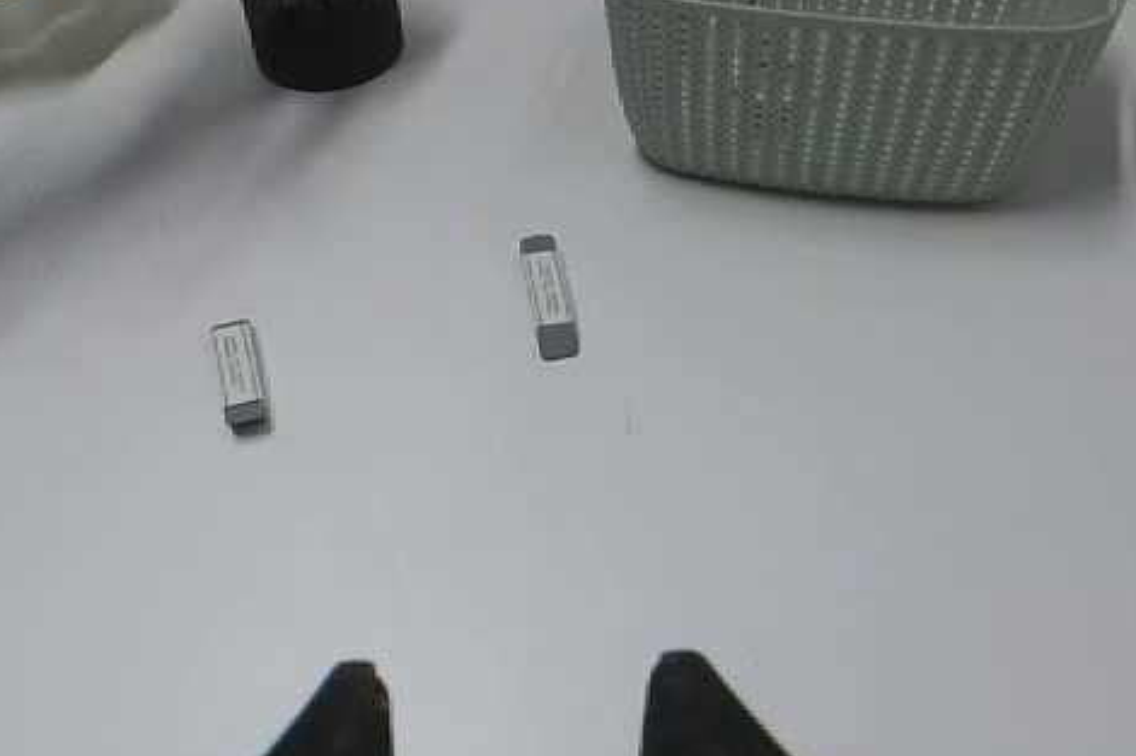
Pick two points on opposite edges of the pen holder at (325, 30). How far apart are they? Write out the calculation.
Real span ~ 7.1 cm
Edge pixels: (250, 31), (402, 31)
Apparent span = 402 - 250 = 152 px
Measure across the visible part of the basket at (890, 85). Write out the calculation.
Real span ~ 17.1 cm
Edge pixels: (619, 86), (1071, 86)
Apparent span = 1071 - 619 = 452 px
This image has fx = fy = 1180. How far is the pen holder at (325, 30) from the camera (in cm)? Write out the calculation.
Distance = focal length * real span / apparent span = 1180 * 7.1 / 152 = 55.1 cm
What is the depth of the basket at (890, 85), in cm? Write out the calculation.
Distance = focal length * real span / apparent span = 1180 * 17.1 / 452 = 44.6 cm
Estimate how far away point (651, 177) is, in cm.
51.4
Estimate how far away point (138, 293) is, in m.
0.487
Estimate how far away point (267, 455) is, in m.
0.430
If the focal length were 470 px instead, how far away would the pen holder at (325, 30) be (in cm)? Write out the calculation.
Distance = focal length * real span / apparent span = 470 * 7.1 / 152 = 22.0 cm
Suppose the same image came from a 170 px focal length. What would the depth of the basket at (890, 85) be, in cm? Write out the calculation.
Distance = focal length * real span / apparent span = 170 * 17.1 / 452 = 6.4 cm
